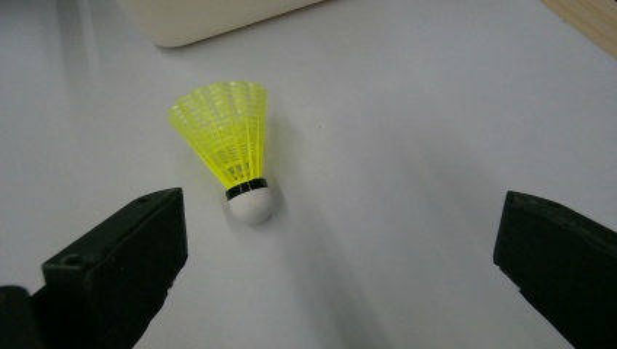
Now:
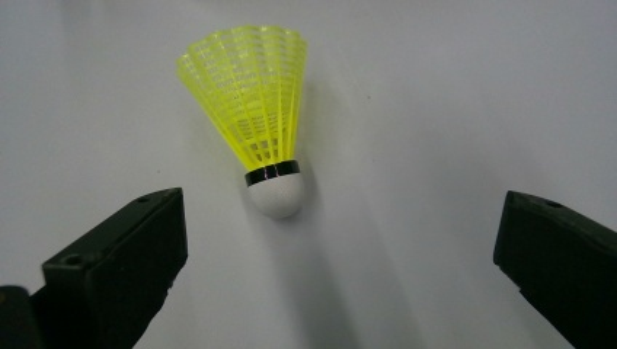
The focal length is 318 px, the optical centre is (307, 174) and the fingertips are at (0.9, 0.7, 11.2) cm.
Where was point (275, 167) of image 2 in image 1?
[248, 184]
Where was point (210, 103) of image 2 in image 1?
[195, 140]
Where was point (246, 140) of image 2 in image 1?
[224, 165]
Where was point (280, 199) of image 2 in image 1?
[254, 208]
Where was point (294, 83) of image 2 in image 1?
[258, 120]
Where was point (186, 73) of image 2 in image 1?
[176, 119]
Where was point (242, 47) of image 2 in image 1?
[217, 97]
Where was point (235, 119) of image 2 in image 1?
[215, 151]
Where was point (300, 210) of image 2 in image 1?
[271, 216]
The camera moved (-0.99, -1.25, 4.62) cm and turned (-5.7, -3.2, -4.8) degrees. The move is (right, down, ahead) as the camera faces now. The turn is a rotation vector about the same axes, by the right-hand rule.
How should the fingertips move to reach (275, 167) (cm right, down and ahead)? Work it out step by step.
In image 1: (248, 184)
Lens distortion: small
With the camera's turn undone = (248, 184) rotated by (5.7, 3.2, 4.8) degrees = (267, 148)
Parallax in y = 148 - 167 = -19 px
Pixels from centre = 148 - 174 = -26 px
Depth = (focal length * move down - pixels from centre * move ahead) / parallax = (318 * (-1.25) - (-26) * 4.62) / (-19) = (-397.5 - (-120.12)) / (-19) = -277.38 / (-19) = 14.6 cm
Right of the camera = (x - centre x) * depth / focal length = (275 - 307) * 14.6 / 318 = -1.5 cm
Down from the camera = (y - centre y) * depth / focal length = (167 - 174) * 14.6 / 318 = -0.3 cm
Offset = (right, down, depth) - fingertips = (-1.5, -0.3, 14.6) - (0.9, 0.7, 11.2) = (-2.4, -1.0, 3.4) cm
Between the fingers? no
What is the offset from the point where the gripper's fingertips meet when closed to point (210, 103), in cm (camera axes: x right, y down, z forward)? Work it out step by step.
In image 1: (195, 140)
Lens distortion: small
With the camera's turn undone = (195, 140) rotated by (5.7, 3.2, 4.8) degrees = (217, 100)
Parallax in x = 217 - 210 = 7 px, too small to triangulate
Depth by eye: about 14.3 cm
Right of the camera = (x - centre x) * depth / focal length = (210 - 307) * 14.3 / 318 = -4.4 cm
Down from the camera = (y - centre y) * depth / focal length = (103 - 174) * 14.3 / 318 = -3.2 cm
Offset = (right, down, depth) - fingertips = (-4.4, -3.2, 14.3) - (0.9, 0.7, 11.2) = (-5.3, -3.9, 3.1) cm
Between the fingers? no
